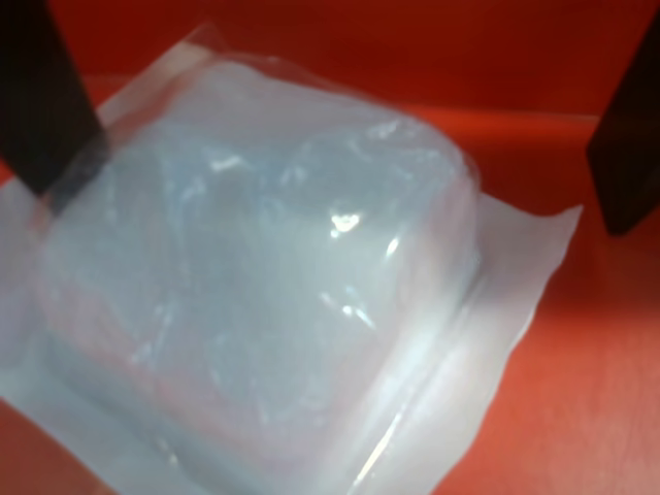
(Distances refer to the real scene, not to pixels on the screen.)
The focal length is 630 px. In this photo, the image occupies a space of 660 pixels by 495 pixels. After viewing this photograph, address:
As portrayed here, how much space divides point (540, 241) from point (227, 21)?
69mm

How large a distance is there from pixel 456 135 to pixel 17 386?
85 millimetres

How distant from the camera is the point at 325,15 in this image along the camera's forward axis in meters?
0.112

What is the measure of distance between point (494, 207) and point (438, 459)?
0.143ft

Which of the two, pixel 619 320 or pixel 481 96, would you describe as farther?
pixel 481 96

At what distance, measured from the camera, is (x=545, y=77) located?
0.114 m

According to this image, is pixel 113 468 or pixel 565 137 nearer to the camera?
pixel 113 468

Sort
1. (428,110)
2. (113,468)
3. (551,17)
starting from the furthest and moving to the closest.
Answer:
(428,110) > (551,17) > (113,468)

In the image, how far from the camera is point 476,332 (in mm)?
92

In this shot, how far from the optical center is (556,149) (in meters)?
0.116

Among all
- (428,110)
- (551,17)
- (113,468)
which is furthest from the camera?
(428,110)

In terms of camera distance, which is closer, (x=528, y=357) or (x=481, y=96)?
(x=528, y=357)

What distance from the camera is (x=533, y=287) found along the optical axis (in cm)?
10.2

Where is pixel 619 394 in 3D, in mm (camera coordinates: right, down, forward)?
(42, 22, 92)

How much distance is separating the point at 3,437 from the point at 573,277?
91mm

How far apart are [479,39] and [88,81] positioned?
0.080 metres

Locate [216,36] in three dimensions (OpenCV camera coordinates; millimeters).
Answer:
(-21, -38, 117)

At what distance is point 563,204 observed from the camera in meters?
0.110

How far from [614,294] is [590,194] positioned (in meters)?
0.019

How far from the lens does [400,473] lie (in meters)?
0.081

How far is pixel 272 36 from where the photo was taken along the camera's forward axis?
117 mm

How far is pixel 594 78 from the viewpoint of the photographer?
11.3 centimetres

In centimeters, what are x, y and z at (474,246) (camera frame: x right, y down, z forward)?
(2.2, 0.1, 9.8)
